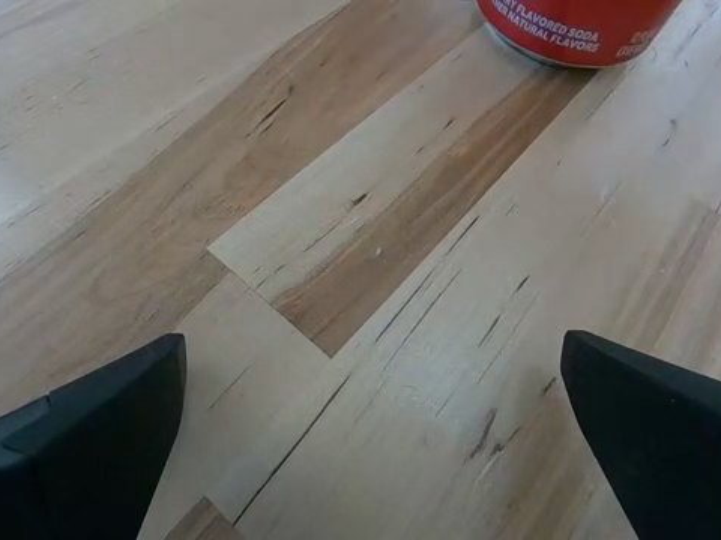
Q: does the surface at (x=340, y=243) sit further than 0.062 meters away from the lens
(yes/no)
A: Yes
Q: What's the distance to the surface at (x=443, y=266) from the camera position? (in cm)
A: 13.4 centimeters
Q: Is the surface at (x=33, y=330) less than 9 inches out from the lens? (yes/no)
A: Yes
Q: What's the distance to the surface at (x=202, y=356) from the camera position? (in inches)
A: 4.5 inches
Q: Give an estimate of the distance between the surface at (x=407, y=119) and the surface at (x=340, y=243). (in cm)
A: 5.3 centimeters
